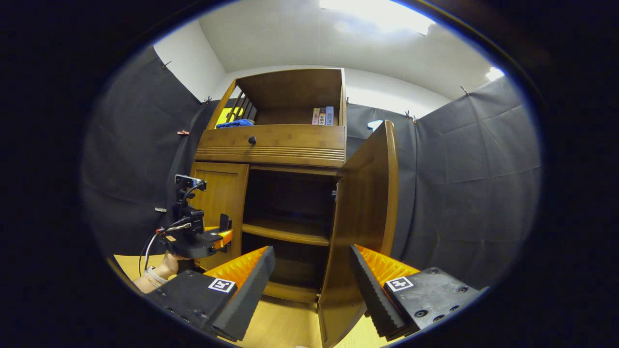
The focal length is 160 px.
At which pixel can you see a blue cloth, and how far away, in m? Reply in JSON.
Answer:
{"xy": [234, 123], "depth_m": 0.562}

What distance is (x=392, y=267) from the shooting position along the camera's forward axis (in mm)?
81

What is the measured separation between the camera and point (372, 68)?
61.00 inches

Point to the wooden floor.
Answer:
(285,328)

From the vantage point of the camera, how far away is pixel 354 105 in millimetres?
1138

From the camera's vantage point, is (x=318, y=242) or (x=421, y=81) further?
(x=421, y=81)

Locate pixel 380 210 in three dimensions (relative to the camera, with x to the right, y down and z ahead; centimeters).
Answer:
(6.5, 3.5, 13.1)

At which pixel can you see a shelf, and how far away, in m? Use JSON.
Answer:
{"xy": [283, 233], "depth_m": 0.470}

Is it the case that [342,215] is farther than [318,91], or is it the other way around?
[318,91]

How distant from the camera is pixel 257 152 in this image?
0.463m

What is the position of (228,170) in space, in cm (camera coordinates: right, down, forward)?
(-27.1, -2.7, 46.2)

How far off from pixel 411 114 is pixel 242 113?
4.546 feet

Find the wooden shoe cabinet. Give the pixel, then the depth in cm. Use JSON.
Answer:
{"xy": [275, 144], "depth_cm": 46.3}

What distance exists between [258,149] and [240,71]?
246.4 centimetres

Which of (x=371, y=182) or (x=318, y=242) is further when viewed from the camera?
(x=318, y=242)

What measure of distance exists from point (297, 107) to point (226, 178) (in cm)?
73.4

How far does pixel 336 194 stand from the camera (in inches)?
15.14

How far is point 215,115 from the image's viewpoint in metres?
0.583

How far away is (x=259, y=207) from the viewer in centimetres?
79.6

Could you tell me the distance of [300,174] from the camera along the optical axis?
472 mm

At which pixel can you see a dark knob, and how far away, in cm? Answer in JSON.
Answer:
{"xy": [251, 140], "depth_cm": 45.9}

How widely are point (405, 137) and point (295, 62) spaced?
1928 millimetres
